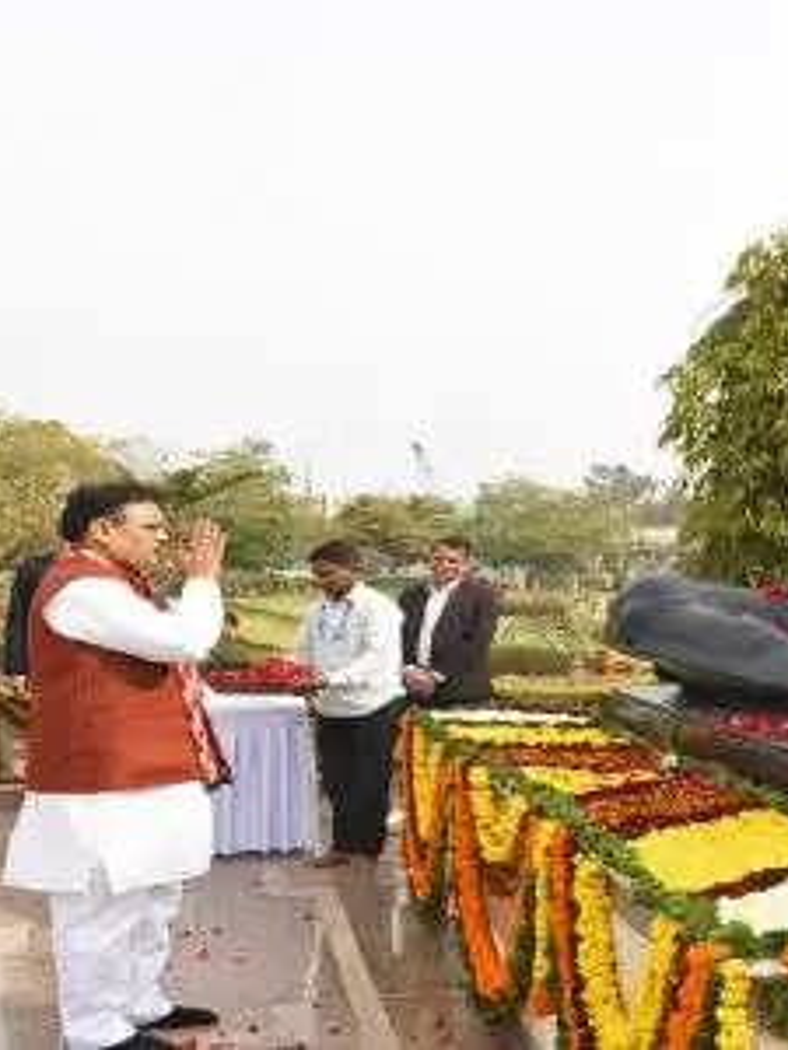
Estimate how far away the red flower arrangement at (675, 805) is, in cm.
356.8
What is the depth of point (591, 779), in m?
3.969
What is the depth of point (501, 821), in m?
4.168
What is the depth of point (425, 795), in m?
5.508
